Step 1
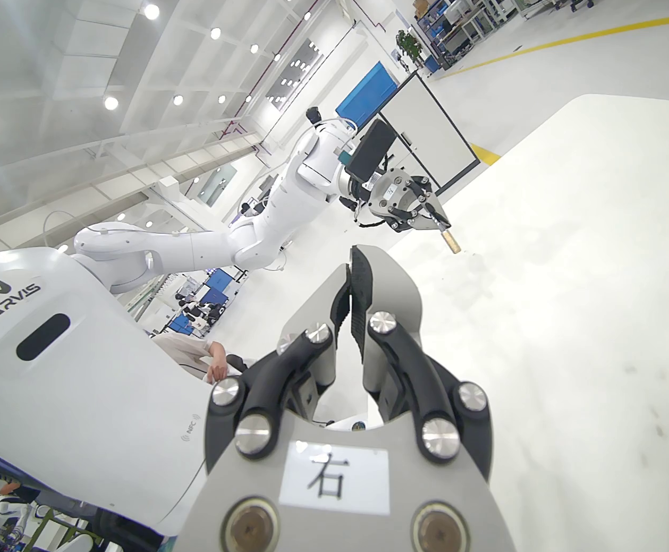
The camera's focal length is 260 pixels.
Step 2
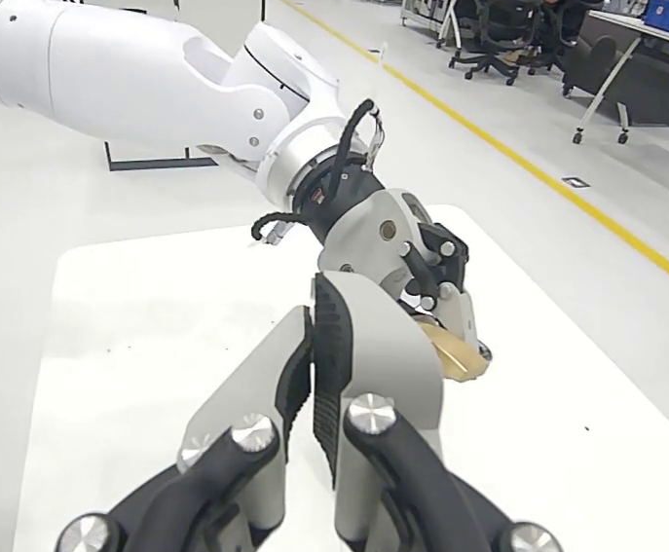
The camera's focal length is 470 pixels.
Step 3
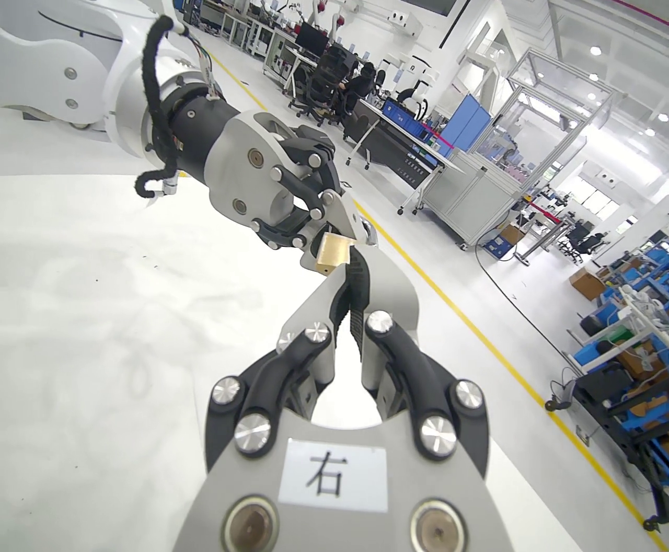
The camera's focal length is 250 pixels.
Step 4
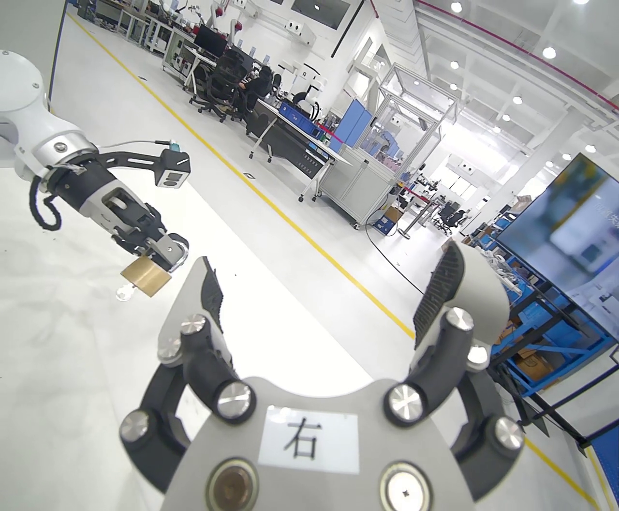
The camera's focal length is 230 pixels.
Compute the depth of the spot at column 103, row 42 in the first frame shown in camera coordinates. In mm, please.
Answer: 2567 millimeters.
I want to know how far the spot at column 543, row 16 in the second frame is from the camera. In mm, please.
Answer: I'd say 4630 millimeters.
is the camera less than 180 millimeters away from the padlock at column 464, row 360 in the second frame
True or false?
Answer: false
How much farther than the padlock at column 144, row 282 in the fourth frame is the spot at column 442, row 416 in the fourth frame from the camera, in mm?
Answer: Something like 1233 millimeters.
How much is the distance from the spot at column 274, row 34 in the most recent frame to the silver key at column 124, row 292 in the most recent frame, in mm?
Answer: It comes to 7851 millimeters.
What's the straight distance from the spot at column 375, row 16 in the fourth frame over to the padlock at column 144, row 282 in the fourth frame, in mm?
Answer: Just about 7437 millimeters.
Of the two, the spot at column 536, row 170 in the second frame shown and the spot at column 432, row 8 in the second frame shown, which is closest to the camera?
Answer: The spot at column 536, row 170 in the second frame shown, it seems.
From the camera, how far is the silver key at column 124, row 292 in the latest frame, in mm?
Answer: Estimated at 357 millimeters.
